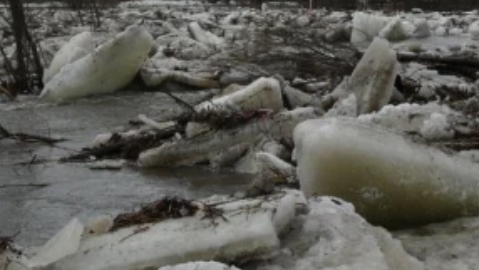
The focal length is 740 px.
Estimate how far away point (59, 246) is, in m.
2.549
